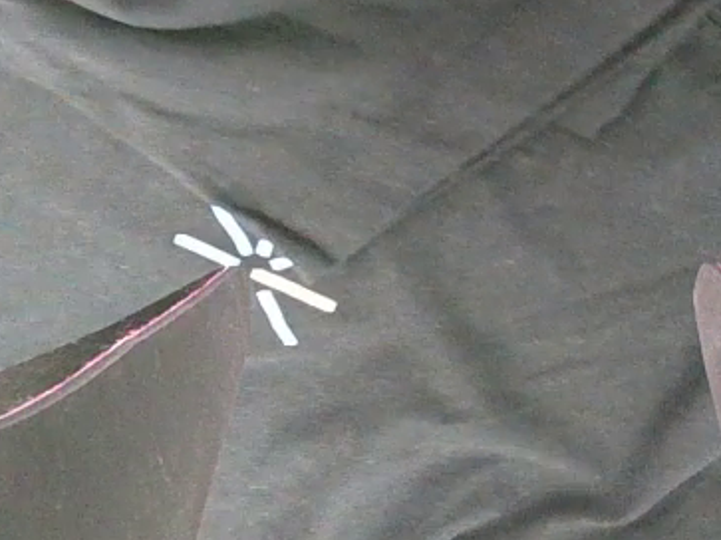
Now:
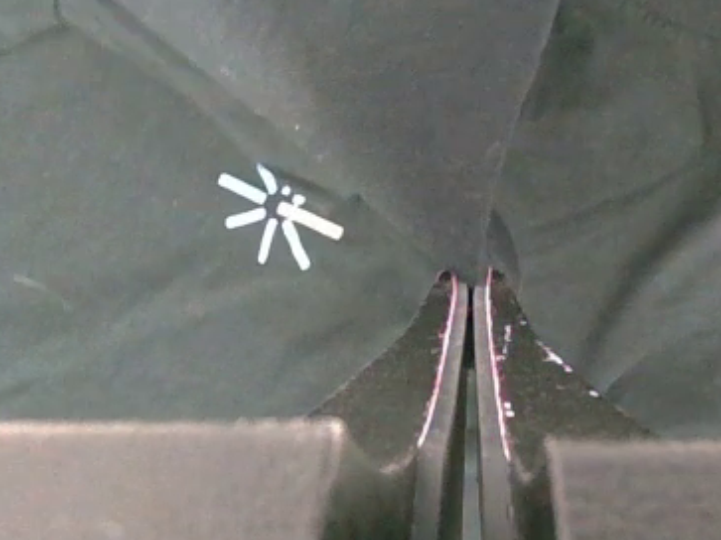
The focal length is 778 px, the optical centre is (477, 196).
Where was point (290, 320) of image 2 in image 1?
[275, 401]
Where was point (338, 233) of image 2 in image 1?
[331, 306]
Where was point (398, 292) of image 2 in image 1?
[405, 374]
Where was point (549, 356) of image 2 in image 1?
on the gripper
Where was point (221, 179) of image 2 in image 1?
[179, 239]
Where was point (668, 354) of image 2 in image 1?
out of view
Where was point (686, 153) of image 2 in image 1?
out of view
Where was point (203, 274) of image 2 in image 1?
hidden
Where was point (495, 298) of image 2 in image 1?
on the gripper
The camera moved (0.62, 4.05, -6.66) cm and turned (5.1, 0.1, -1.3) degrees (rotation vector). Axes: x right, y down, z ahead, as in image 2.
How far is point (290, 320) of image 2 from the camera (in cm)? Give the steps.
Same point in image 1: (275, 401)
Lens distortion: small
Without the rotation = (275, 401) rotated by (-5.1, -0.1, 1.3) degrees = (262, 472)
Shift in y = 472 - 320 = 152 px
Pixels from centre = 472 - 196 = 276 px
Depth = (focal length * move down - pixels from centre * move ahead) / shift = (778 * 4.05 - 276 * (-6.66)) / 152 = (3150.9 - (-1838.16)) / 152 = 4989.06 / 152 = 32.8 cm
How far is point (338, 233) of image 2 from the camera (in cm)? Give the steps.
Same point in image 1: (331, 306)
Lens distortion: small
Without the rotation = (331, 306) rotated by (-5.1, -0.1, 1.3) degrees = (324, 374)
Shift in y = 374 - 233 = 141 px
Pixels from centre = 374 - 196 = 178 px
Depth = (focal length * move down - pixels from centre * move ahead) / shift = (778 * 4.05 - 178 * (-6.66)) / 141 = (3150.9 - (-1185.48)) / 141 = 4336.38 / 141 = 30.8 cm
